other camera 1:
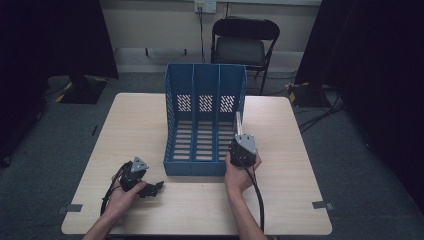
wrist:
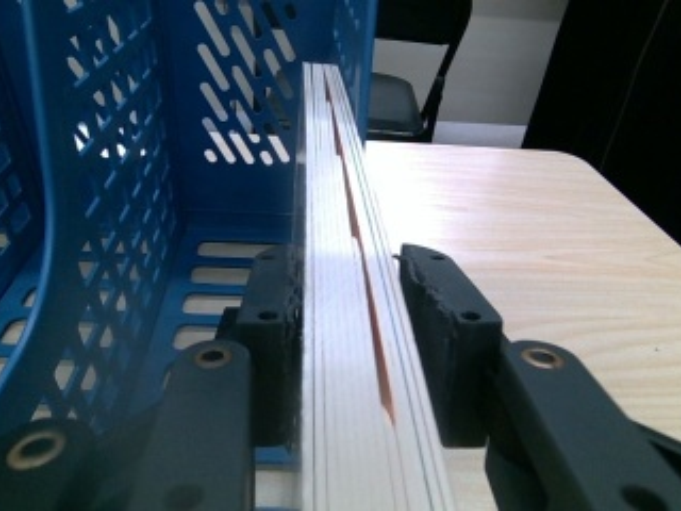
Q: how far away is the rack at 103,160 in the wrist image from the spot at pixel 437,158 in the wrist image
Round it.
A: around 33 cm
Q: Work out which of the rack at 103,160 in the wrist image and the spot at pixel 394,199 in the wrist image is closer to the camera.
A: the rack at 103,160 in the wrist image
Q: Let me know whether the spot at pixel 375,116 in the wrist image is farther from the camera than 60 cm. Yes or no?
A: yes
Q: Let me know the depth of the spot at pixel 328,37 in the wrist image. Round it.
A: around 23 cm
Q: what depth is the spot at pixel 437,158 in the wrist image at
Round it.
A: around 43 cm
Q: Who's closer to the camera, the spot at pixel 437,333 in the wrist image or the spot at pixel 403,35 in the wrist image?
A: the spot at pixel 437,333 in the wrist image
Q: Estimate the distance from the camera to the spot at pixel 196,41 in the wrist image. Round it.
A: around 22 cm
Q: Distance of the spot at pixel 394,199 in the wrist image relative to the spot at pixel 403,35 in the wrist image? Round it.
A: around 79 cm
